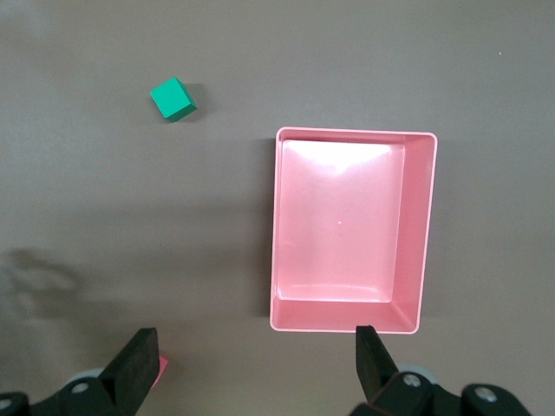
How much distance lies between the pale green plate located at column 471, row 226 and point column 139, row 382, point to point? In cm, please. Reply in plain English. I can't find the pale green plate in this picture.
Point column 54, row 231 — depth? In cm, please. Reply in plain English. Looks like 61 cm.
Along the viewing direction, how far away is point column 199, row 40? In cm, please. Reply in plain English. It's 57 cm away.
